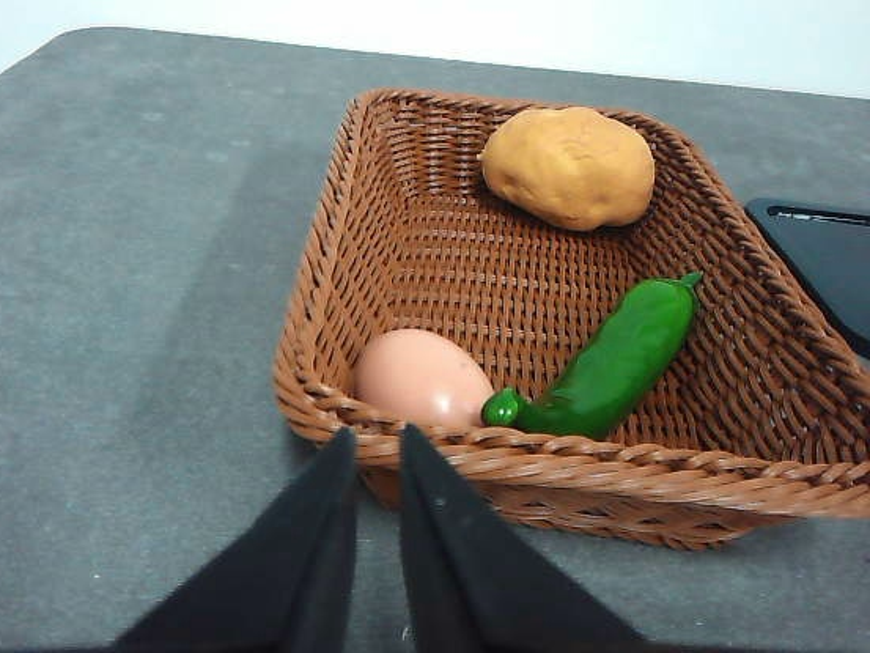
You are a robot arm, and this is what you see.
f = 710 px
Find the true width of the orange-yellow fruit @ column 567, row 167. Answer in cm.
Approximately 9.1 centimeters.

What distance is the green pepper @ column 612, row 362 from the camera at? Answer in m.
Approximately 0.274 meters.

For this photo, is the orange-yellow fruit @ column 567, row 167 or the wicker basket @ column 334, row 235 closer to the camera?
The wicker basket.

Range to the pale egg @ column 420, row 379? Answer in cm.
Approximately 24.2 centimeters.

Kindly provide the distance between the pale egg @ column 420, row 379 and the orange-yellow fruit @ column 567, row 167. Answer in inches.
Approximately 7.2 inches.

